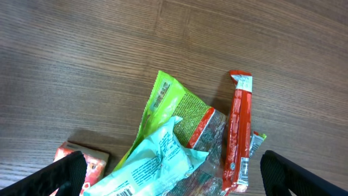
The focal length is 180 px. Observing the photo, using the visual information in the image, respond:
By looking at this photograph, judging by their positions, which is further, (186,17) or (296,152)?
(296,152)

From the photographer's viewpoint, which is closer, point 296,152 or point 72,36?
point 72,36

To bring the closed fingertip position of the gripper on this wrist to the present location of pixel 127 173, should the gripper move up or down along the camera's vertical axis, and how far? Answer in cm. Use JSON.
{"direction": "down", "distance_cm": 4.0}

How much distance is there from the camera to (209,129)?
221 mm

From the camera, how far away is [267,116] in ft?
0.86

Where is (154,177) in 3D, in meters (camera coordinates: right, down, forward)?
(-0.020, 0.080, 0.179)

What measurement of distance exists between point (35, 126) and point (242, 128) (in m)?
0.24

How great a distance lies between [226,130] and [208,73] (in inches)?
3.05

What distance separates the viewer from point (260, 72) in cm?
25.1

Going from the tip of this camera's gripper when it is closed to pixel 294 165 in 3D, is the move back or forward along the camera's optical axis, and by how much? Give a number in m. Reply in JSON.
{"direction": "back", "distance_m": 0.021}

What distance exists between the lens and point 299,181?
2.67 inches

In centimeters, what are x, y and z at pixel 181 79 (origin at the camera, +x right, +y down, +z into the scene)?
(1.0, -2.4, 22.7)

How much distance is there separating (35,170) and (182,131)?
6.96 inches

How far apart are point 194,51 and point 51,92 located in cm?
17.5

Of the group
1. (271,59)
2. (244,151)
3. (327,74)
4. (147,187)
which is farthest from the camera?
(327,74)

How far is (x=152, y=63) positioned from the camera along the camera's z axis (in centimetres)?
21.7

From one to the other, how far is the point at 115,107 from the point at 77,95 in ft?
0.14

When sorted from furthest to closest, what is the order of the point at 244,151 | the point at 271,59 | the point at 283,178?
1. the point at 271,59
2. the point at 244,151
3. the point at 283,178

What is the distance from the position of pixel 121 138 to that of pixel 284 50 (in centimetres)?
25.8

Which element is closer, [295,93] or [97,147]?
[97,147]

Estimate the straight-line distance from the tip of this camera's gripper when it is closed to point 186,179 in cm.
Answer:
14.6

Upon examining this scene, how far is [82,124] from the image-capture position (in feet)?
0.68

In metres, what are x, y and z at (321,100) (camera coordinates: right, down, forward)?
(0.237, 0.003, 0.281)

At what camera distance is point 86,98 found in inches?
8.06

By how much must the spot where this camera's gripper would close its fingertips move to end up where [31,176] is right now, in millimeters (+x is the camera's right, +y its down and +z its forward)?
(-54, -4, -28)

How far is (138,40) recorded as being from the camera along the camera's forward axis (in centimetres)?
21.0

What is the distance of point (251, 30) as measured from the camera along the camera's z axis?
0.24 metres
